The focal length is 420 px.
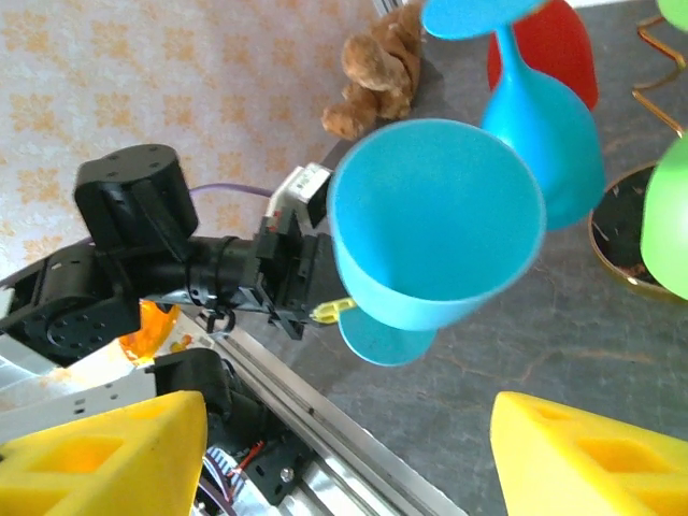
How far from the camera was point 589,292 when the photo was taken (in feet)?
1.34

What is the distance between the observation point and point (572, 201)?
279 mm

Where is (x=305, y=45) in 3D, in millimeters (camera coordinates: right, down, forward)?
(-79, -386, 773)

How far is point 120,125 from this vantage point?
23.95 inches

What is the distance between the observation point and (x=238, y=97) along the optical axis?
0.71 m

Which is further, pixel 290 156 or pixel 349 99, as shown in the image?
pixel 290 156

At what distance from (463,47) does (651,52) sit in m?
0.31

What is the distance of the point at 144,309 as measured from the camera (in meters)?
0.56

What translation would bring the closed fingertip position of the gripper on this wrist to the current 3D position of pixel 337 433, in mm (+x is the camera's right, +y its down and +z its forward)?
(-13, 163, 369)

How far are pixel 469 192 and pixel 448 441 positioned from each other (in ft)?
0.95

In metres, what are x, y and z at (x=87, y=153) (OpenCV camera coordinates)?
(-0.369, -0.143, 0.590)

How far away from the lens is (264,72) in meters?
0.73

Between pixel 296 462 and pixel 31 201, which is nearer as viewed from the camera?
pixel 296 462

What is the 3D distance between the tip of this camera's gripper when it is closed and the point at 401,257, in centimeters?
14.2

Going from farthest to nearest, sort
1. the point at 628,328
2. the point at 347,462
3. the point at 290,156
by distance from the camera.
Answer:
the point at 290,156, the point at 347,462, the point at 628,328

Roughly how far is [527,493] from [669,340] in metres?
0.37

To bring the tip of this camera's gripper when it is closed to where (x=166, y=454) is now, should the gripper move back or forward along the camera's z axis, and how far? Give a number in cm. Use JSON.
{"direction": "back", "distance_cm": 1.9}

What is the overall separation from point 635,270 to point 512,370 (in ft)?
0.47

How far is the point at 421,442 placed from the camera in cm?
40.8

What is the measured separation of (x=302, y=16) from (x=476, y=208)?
0.71m

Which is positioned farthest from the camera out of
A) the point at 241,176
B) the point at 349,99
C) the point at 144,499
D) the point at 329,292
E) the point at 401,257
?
the point at 241,176

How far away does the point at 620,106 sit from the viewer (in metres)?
0.51

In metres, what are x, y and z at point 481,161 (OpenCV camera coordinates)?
(0.058, -0.040, 0.183)

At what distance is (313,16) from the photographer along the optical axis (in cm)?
76.7

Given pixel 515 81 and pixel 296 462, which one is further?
pixel 296 462

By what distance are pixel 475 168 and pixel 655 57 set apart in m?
0.52

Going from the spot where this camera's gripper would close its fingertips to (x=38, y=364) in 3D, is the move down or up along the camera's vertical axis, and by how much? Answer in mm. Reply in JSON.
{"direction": "down", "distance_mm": 44}
